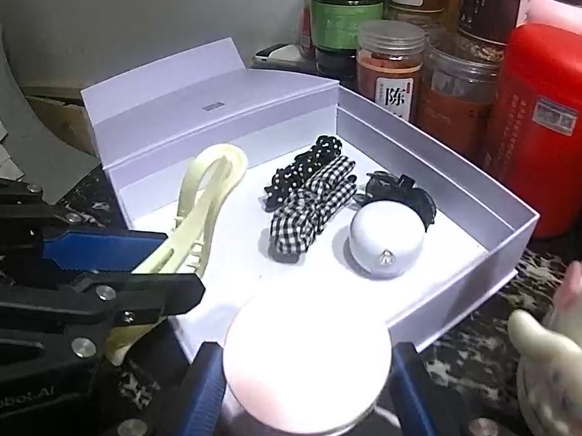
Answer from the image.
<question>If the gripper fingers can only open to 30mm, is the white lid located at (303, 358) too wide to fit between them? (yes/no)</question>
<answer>Yes.</answer>
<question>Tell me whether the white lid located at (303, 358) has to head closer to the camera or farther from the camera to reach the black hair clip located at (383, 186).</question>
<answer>Farther.</answer>
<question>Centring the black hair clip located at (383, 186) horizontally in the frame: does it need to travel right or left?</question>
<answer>Left.</answer>
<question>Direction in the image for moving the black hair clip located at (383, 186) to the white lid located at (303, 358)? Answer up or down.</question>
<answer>Down.</answer>
